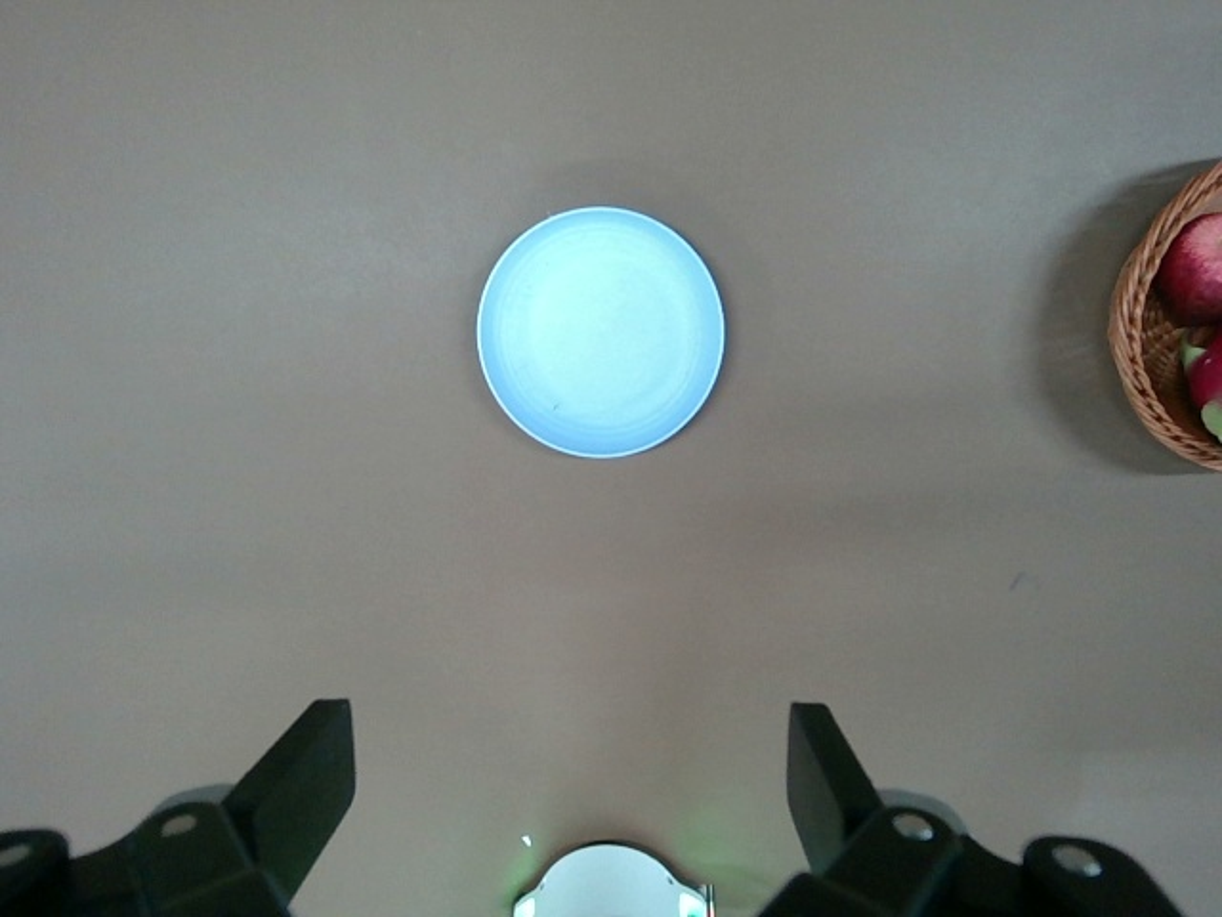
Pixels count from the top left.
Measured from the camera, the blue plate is 24.2 inches away.
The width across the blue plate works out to 7.8 inches.
